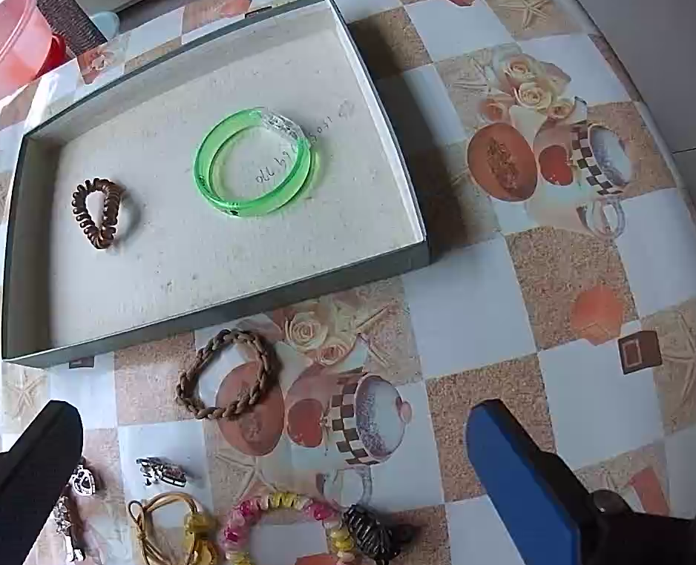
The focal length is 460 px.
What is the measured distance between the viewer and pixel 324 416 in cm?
23.8

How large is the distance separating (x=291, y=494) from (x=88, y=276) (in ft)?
0.688

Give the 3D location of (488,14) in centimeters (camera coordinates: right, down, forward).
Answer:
(11.4, -19.8, 29.1)

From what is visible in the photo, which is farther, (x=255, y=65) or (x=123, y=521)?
(x=255, y=65)

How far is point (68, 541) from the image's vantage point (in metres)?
0.234

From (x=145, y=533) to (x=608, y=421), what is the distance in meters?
0.274

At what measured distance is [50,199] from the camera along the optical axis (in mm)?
327

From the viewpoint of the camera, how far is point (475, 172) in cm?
26.2

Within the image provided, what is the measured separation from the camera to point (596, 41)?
26.9 cm

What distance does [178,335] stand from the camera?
0.269 metres

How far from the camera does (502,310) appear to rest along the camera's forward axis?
0.237 m

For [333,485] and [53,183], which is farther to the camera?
[53,183]

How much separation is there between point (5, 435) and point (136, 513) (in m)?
0.145

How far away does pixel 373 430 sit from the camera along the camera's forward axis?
231 millimetres

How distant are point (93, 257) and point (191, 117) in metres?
0.130

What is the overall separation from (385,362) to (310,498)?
8.3 centimetres

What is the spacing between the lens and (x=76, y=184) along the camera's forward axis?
1.063 ft

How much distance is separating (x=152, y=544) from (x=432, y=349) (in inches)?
8.02

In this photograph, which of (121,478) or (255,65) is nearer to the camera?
(121,478)

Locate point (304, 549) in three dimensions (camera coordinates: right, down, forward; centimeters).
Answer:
(-1.8, 14.5, 21.7)

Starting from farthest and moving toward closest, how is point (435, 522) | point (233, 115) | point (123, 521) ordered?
point (233, 115) → point (123, 521) → point (435, 522)

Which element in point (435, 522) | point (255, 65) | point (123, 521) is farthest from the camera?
point (255, 65)

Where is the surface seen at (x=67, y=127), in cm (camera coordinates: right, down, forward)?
(-24.1, -13.8, 32.8)
